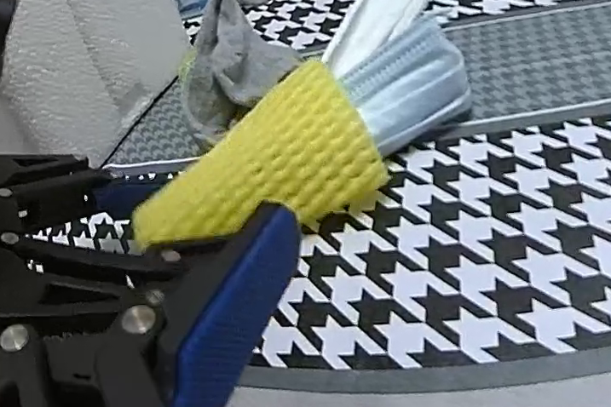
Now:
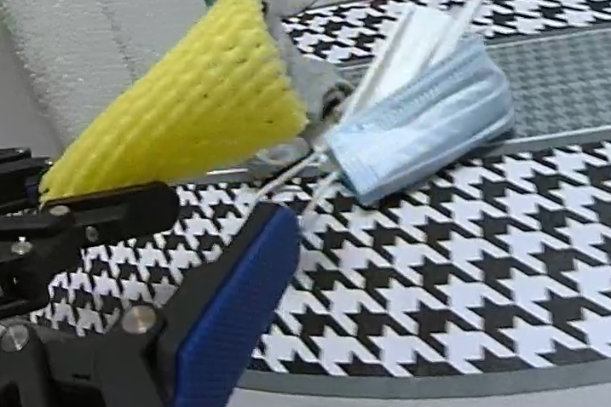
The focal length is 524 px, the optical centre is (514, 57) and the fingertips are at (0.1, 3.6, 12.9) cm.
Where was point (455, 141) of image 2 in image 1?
[406, 124]
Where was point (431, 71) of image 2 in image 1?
[383, 51]
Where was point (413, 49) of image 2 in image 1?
[370, 31]
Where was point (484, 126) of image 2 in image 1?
[438, 107]
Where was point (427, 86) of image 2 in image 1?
[379, 67]
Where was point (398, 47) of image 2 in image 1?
[354, 29]
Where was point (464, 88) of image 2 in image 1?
[417, 69]
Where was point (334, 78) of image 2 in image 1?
[292, 63]
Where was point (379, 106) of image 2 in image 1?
[330, 89]
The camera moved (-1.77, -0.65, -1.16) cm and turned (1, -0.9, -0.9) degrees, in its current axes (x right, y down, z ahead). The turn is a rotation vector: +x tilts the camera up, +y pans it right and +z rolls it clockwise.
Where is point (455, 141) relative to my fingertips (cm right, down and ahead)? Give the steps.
In image 1: (406, 124)
Lens distortion: small
Without the rotation = (406, 124) rotated by (-1, 0.9, 0.9) degrees = (413, 131)
Shift in x = 413 - 455 = -42 px
Pixels from centre = 413 - 514 = -101 px
Depth = (focal length * move right - pixels from centre * move ahead) / shift = (524 * (-1.77) - (-101) * (-1.16)) / (-42) = (-927.48 - 117.16) / (-42) = -1044.64 / (-42) = 24.9 cm
Right of the camera ≈ -2.9 cm
Down from the camera ≈ 4.1 cm
Offset = (right, down, depth) - fingertips = (-2.9, 4.1, 24.9) - (0.1, 3.6, 12.9) = (-3.0, 0.5, 12.0) cm
Between the fingers? no
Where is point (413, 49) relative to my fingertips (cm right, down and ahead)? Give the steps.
In image 1: (370, 31)
Lens distortion: too large to triangulate
Depth ≈ 29.4 cm
Right of the camera = (x - centre x) * depth / focal length = (413 - 514) * 29.4 / 524 = -5.7 cm
Down from the camera = (y - centre y) * depth / focal length = (49 - 57) * 29.4 / 524 = -0.4 cm
Offset = (right, down, depth) - fingertips = (-5.7, -0.4, 29.4) - (0.1, 3.6, 12.9) = (-5.8, -4.0, 16.5) cm
Between the fingers? no
